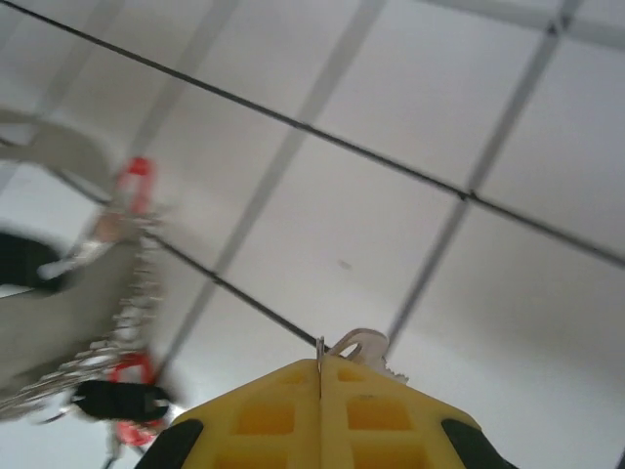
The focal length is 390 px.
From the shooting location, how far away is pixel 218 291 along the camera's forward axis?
215 millimetres

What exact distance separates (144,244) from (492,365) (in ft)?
0.661

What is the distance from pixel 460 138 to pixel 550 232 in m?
0.062

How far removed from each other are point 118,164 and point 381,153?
17.3 centimetres

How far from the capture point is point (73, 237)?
0.252m

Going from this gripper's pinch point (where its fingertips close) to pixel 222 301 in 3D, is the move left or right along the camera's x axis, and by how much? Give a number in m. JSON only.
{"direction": "left", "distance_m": 0.052}

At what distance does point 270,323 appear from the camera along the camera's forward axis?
202 mm

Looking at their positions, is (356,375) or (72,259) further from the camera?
(72,259)

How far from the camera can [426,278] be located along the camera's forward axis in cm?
18.5

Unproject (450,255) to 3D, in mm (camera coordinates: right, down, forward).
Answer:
(66, 8, 184)

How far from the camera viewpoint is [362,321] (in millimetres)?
189

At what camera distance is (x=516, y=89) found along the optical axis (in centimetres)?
19.2

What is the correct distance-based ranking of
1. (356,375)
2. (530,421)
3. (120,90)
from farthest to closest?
(120,90) > (530,421) > (356,375)

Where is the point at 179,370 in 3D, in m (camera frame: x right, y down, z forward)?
(-0.073, 0.073, 0.211)

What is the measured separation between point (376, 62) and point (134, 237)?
7.03 inches

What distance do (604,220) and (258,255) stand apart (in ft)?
0.543

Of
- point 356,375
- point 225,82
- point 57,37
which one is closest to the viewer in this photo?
point 356,375

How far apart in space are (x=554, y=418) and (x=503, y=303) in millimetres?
50

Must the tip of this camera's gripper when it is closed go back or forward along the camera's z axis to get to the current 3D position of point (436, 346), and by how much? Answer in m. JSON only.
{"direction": "forward", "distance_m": 0.084}

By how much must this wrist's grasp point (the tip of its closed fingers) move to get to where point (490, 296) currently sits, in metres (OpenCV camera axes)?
(0.079, -0.008, 0.082)

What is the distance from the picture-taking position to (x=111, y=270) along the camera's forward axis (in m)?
0.228

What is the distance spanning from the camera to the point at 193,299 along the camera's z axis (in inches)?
8.58

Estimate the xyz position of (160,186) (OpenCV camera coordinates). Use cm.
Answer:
(-9.5, -3.3, 24.1)

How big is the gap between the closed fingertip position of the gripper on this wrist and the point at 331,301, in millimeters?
103

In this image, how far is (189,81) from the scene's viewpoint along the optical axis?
256 mm

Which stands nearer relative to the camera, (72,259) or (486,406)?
(486,406)
